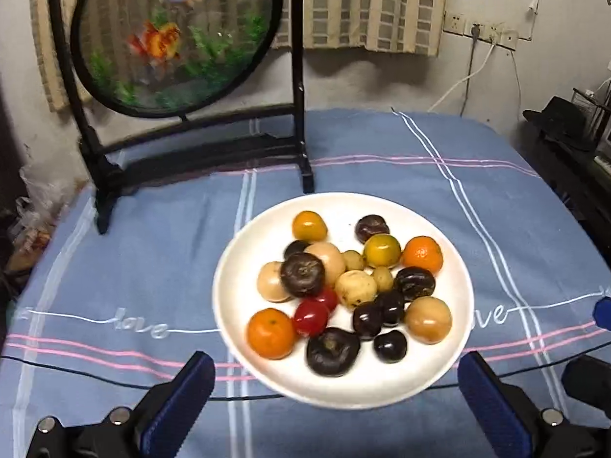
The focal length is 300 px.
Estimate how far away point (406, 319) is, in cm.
27.0
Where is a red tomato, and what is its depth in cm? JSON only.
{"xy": [311, 315], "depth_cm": 24.4}
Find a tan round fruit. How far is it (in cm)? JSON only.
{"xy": [333, 262], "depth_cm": 29.2}
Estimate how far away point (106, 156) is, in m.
0.37
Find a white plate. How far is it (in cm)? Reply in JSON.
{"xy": [372, 384], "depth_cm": 24.7}
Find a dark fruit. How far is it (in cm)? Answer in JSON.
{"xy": [330, 353], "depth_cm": 24.3}
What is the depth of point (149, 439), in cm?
6.0
